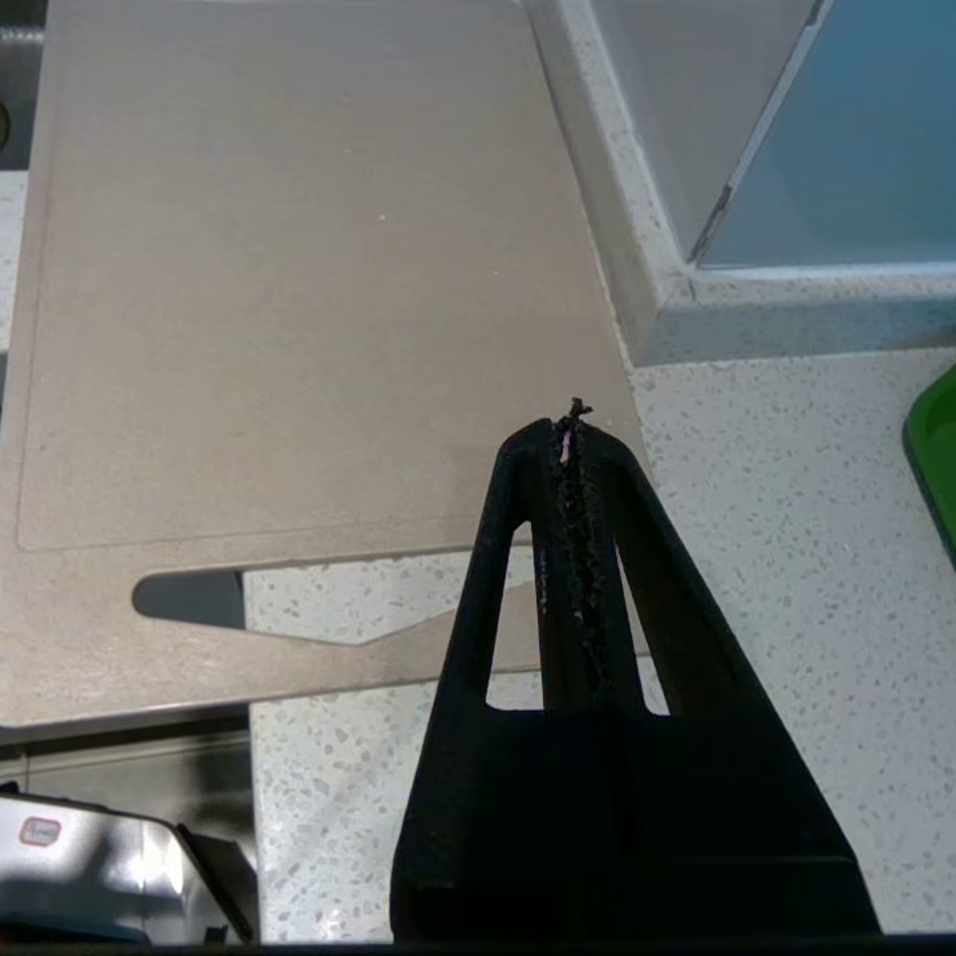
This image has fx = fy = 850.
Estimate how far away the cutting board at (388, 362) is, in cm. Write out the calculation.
Physical size ~ 24.4 cm
Edge pixels: (8, 362), (622, 362)
Size in pixels = 622 - 8 = 614 px
Depth = focal length * physical size / size in pixels = 850 * 24.4 / 614 = 33.8 cm
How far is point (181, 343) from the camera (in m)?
0.337
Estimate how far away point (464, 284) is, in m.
0.374
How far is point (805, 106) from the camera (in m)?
0.277
